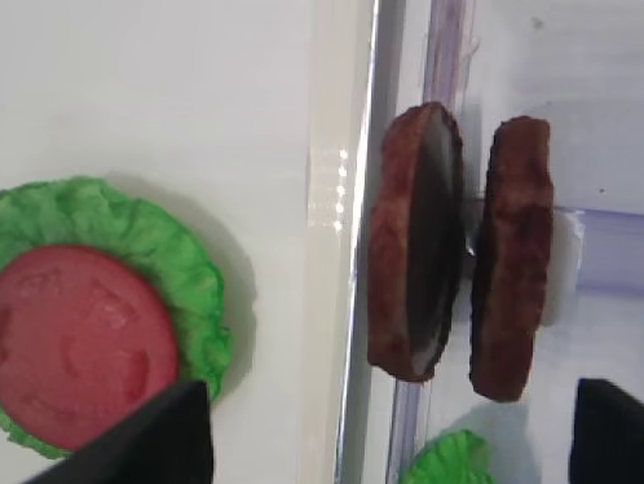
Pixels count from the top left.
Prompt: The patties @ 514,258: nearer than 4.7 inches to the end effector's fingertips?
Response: Yes.

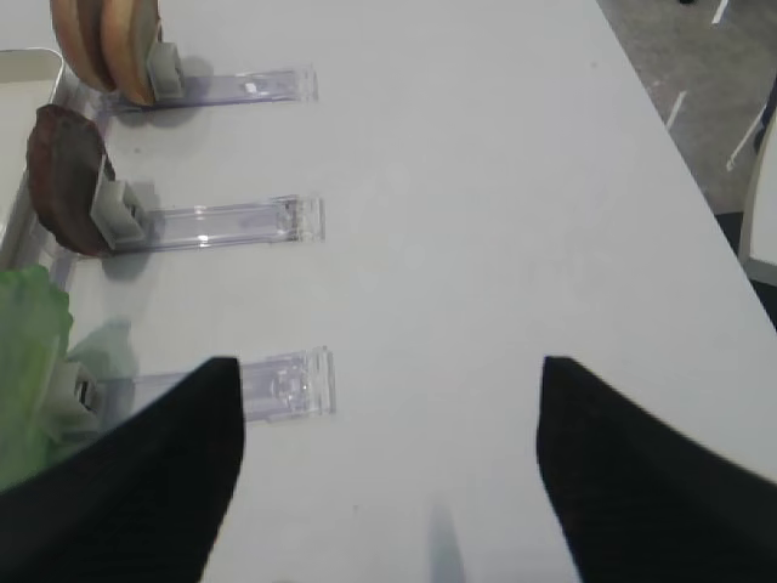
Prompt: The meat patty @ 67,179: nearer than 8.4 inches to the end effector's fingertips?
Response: No.

